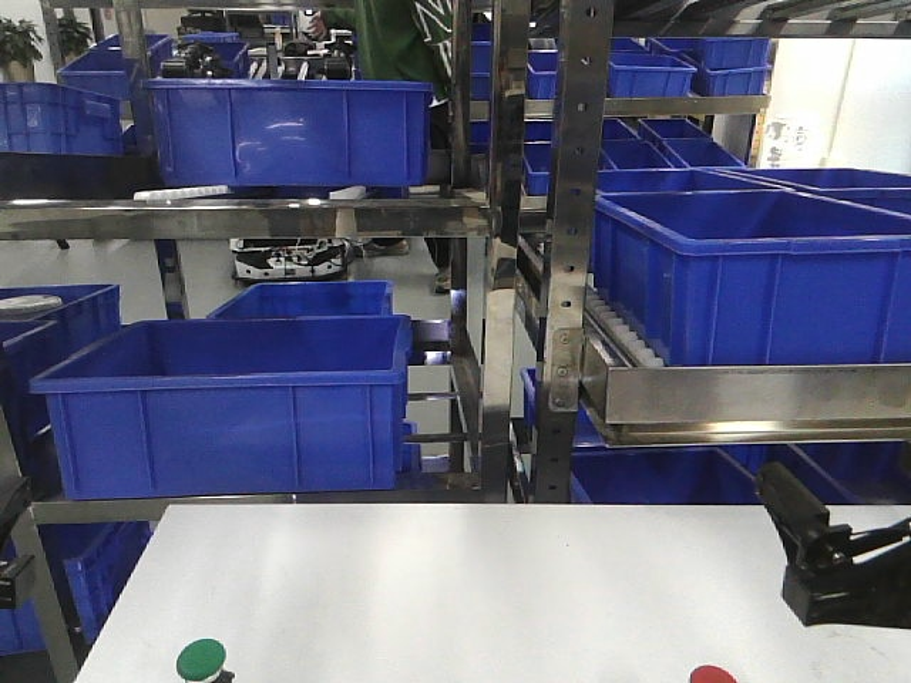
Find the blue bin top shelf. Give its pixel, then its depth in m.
(208, 131), 1.193 m
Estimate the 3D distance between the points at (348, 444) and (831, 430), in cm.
61.8
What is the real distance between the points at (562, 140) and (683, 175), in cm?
97.0
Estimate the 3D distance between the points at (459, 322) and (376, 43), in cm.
188.5
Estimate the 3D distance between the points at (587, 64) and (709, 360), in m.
0.368
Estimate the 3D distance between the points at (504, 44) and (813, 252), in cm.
40.8
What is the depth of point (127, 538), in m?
1.317
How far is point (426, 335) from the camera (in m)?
1.700
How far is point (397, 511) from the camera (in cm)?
85.0
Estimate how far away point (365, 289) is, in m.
1.646
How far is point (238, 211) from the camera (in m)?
0.819
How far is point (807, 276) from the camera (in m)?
0.801
